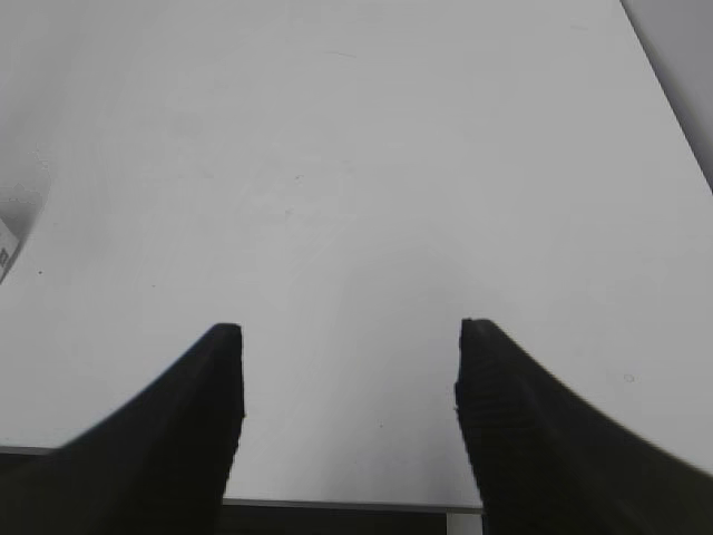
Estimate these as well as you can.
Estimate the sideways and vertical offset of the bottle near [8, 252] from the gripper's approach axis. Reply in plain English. Move 24 cm to the left and 9 cm down.
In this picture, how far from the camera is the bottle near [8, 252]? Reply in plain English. 40 cm or so.
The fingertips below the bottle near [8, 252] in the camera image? Yes.
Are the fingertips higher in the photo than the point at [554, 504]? Yes.
